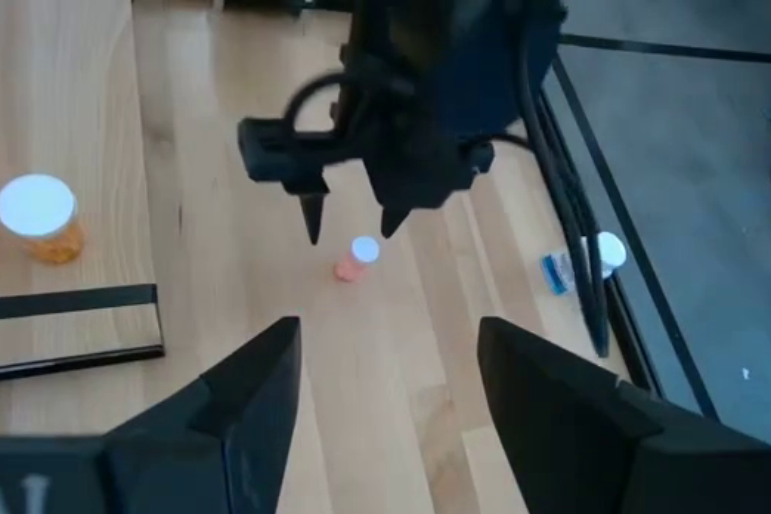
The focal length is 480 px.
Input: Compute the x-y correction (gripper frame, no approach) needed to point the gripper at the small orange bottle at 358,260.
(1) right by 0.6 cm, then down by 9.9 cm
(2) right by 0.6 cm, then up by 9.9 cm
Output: 1
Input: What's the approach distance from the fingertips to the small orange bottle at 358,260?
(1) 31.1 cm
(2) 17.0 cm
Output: 1
